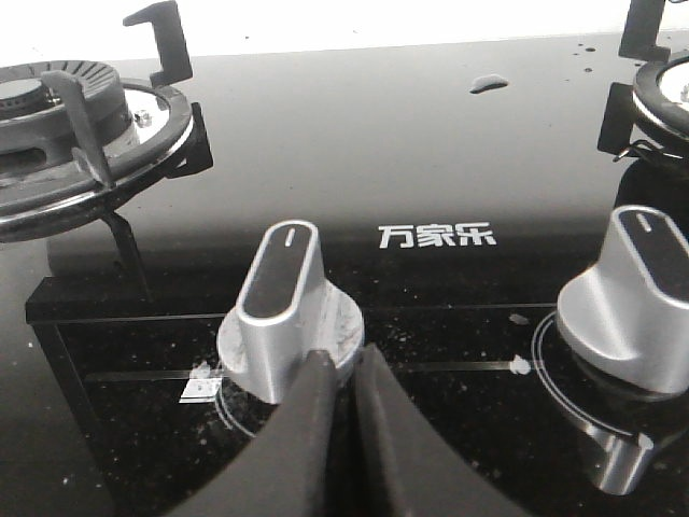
1. Distance from camera: which is greater, the silver knob near (x=282, y=296) or point (x=141, y=168)? Format: JSON
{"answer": "point (x=141, y=168)"}
2. What's the distance from my viewpoint to point (x=277, y=17), in inches? Format: JSON
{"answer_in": 20.9}
3. does point (x=156, y=338) sit closer to the lens than point (x=554, y=463) does
Format: JSON
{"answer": false}
4. Out of point (x=89, y=151) and point (x=671, y=310), which one is the farther away? Format: JSON
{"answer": "point (x=89, y=151)"}
